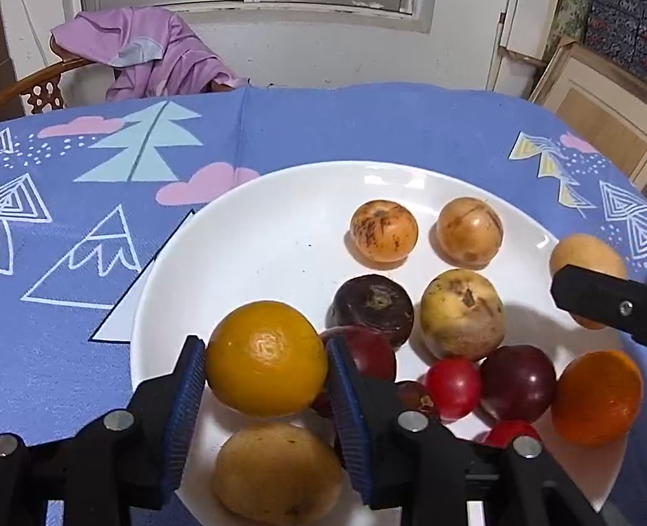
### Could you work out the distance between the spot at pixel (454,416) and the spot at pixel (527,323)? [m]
Close to 0.093 meters.

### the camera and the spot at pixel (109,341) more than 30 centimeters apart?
no

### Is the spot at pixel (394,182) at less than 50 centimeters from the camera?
yes

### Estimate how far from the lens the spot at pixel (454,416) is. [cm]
Maybe 15.8 centimeters.

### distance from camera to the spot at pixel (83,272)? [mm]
Depth: 207 millimeters.

